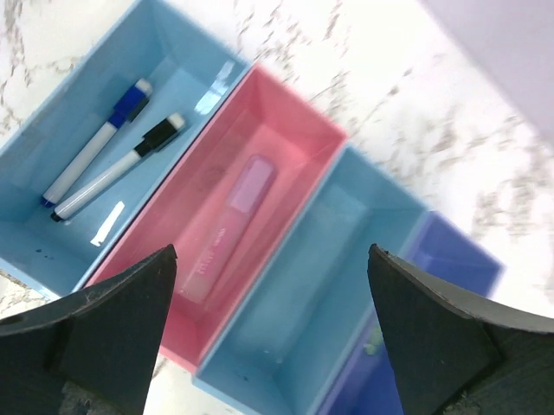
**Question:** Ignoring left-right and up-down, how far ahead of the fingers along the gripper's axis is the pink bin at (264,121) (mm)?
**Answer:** 145 millimeters

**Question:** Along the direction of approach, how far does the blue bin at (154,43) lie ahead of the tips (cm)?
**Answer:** 15.9 centimeters

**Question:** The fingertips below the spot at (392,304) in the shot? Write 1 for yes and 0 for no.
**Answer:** 0

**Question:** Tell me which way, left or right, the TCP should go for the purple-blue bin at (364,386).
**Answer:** right

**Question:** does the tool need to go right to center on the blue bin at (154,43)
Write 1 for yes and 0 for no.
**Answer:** 0

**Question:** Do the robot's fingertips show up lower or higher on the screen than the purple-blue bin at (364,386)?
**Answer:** higher

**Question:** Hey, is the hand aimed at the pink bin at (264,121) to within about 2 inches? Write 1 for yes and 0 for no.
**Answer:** 1

